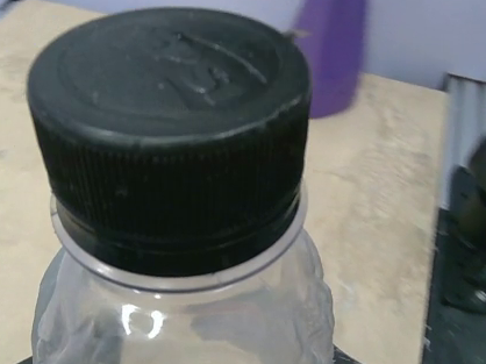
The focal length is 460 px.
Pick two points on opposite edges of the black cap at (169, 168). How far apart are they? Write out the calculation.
Real span ~ 3.8 cm
Edges: (169, 8), (169, 276)
Span in the image = 276 - 8 = 268 px
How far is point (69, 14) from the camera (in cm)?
73.4
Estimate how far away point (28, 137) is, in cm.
57.0
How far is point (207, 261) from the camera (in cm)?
6.4
